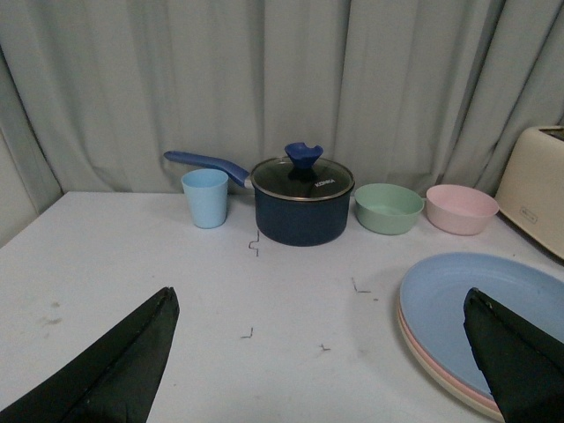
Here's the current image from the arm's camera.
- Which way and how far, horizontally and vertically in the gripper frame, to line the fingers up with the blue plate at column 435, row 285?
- The in-plane displacement from the gripper axis to the blue plate at column 435, row 285 amounts to 195 mm right and 241 mm down.
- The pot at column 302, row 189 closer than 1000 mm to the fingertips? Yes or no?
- Yes
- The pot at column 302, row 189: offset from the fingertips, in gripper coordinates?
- In the end effector's own frame, reaching the pot at column 302, row 189 takes a move of 23 mm right, 161 mm down and 401 mm forward.
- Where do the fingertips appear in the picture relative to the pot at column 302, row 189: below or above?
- The fingertips appear below the pot at column 302, row 189 in the picture.
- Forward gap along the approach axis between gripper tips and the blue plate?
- Along where the gripper points, the separation between its tips and the blue plate is 277 mm.
